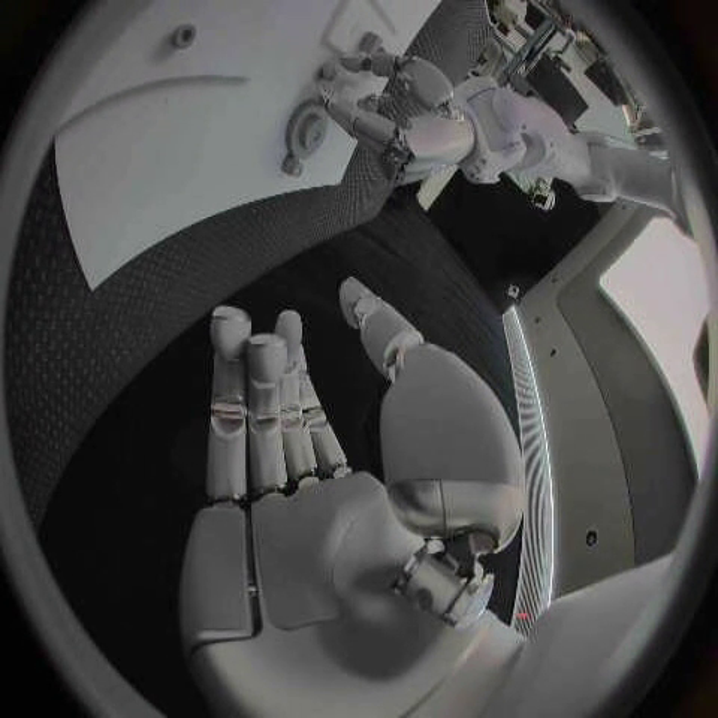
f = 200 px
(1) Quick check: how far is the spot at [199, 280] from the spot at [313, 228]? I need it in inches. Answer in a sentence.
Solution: The spot at [199, 280] and the spot at [313, 228] sit about 9.8 in from each other.
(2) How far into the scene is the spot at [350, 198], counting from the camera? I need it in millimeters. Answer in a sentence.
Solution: Looking through the camera, the spot at [350, 198] is about 422 mm away.
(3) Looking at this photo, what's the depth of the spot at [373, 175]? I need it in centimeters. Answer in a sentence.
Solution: The z-distance from the camera to the spot at [373, 175] is 42.1 cm.
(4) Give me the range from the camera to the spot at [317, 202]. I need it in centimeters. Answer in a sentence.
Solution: The camera sees the spot at [317, 202] at a depth of 32.4 cm.
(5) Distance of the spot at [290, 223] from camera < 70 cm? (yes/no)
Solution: yes
